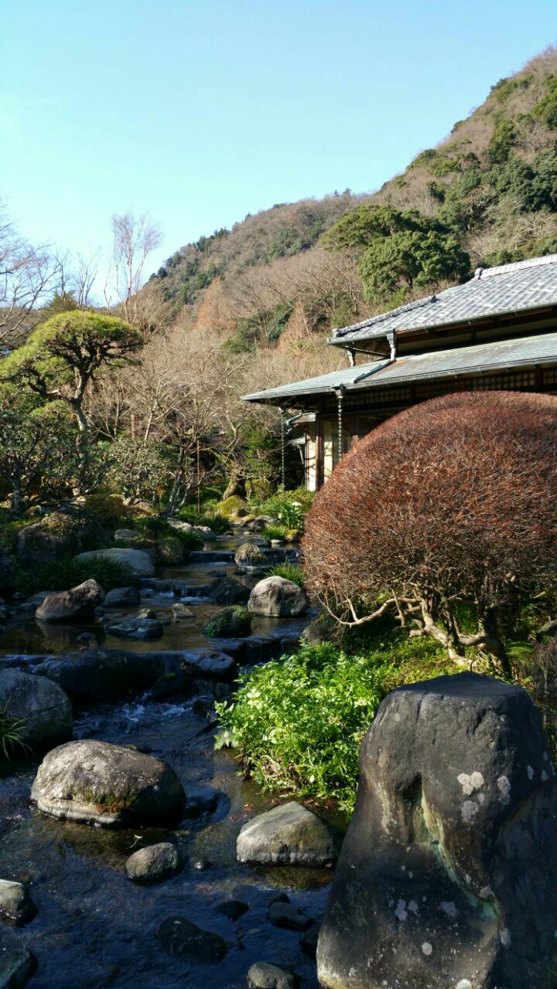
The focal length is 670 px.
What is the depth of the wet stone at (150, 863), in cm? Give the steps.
Edges: (125, 872), (182, 856)
Real span ≈ 37.0 cm
Apparent span = √((182 − 125)² + (872 − 856)²) = 59 px
Distance from the camera = focal length × real span / apparent span = 670 × 37.0 / 59 = 420.2 cm
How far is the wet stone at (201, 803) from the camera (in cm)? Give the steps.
Edges: (186, 797), (222, 797)
Real span ≈ 27.2 cm
Apparent span = 222 − 186 = 36 px
Distance from the camera = focal length × real span / apparent span = 670 × 27.2 / 36 = 506.2 cm
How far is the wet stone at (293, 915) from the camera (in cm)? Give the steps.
Edges: (267, 912), (313, 922)
Real span ≈ 26.2 cm
Apparent span = √((313 − 267)² + (922 − 912)²) = 47 px
Distance from the camera = focal length × real span / apparent span = 670 × 26.2 / 47 = 373.5 cm
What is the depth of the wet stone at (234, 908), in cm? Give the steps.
Edges: (214, 909), (248, 909)
Real span ≈ 19.4 cm
Apparent span = 248 − 214 = 34 px
Distance from the camera = focal length × real span / apparent span = 670 × 19.4 / 34 = 382.3 cm
